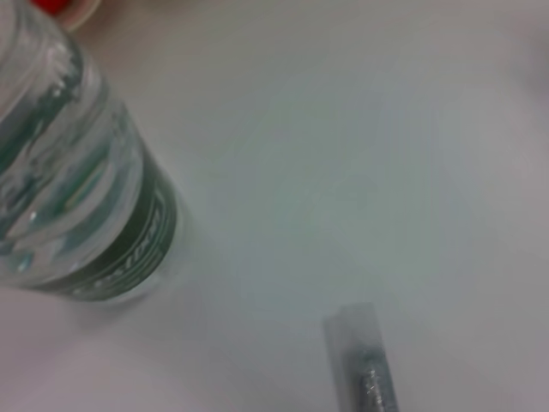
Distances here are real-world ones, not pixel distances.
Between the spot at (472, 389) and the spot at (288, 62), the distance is six inches.
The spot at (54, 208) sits four inches from the camera.
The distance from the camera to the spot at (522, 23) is ten inches.
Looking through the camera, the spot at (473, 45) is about ten inches away.
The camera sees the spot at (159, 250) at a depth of seven inches.
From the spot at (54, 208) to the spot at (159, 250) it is three inches.
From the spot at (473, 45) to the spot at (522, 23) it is one inch.
